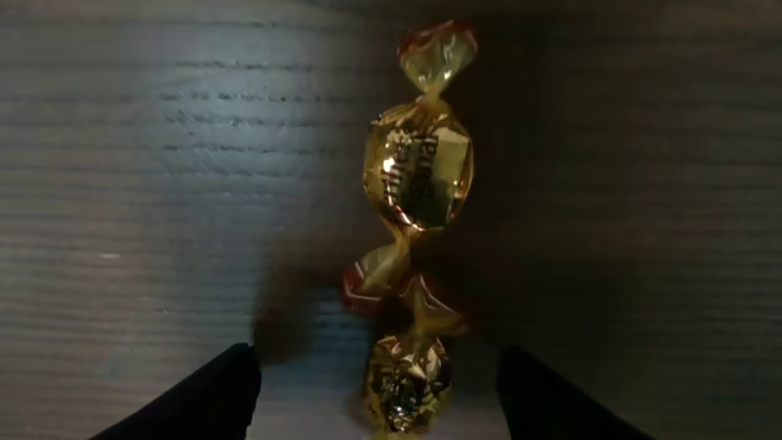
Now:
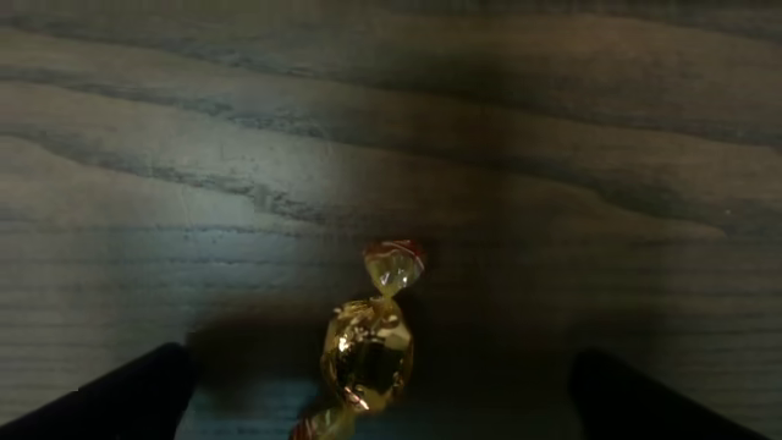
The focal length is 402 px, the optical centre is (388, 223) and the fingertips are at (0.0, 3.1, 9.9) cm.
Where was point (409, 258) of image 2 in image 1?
[457, 38]
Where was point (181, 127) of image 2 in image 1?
out of view
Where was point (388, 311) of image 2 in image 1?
[437, 109]
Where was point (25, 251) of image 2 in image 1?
out of view
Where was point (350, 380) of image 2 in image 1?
[401, 196]
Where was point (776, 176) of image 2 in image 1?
out of view
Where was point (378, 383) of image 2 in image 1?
[434, 196]
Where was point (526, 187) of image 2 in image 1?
out of view
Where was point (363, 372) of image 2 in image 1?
[413, 182]
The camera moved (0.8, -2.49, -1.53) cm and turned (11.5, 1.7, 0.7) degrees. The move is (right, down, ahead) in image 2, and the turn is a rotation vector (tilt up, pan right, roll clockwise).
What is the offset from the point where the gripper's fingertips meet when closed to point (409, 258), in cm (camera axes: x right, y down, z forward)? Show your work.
In image 1: (457, 38)
Lens distortion: small
Without the rotation = (457, 38) rotated by (-11.5, -1.7, -0.7) degrees = (439, 129)
Shift in y = 129 - 258 = -129 px
Pixels from centre = 129 - 223 = -94 px
Depth = (focal length · move down - pixels from centre · move ahead) / shift = (402 · (-2.49) - (-94) · (-1.53)) / (-129) = (-1000.98 - 143.82) / (-129) = -1144.8 / (-129) = 8.9 cm
Right of the camera = (x - centre x) · depth / focal length = (409 - 388) · 8.9 / 402 = 0.5 cm
Down from the camera = (y - centre y) · depth / focal length = (258 - 223) · 8.9 / 402 = 0.8 cm
From the fingertips = (right, down, depth) - fingertips = (0.5, 0.8, 8.9) - (0.0, 3.1, 9.9) = (0.5, -2.3, -1.0) cm
If I closed now, would that point be between the fingertips? no
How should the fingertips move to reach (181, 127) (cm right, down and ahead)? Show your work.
In image 1: out of view, so can't triangulate
Estimated depth ≈ 9.6 cm
Right of the camera = (x - centre x) · depth / focal length = (181 - 388) · 9.6 / 402 = -4.9 cm
Down from the camera = (y - centre y) · depth / focal length = (127 - 223) · 9.6 / 402 = -2.3 cm
From the fingertips = (right, down, depth) - fingertips = (-4.9, -2.3, 9.6) - (0.0, 3.1, 9.9) = (-4.9, -5.4, -0.3) cm
If I closed now, would that point be between the fingertips? no
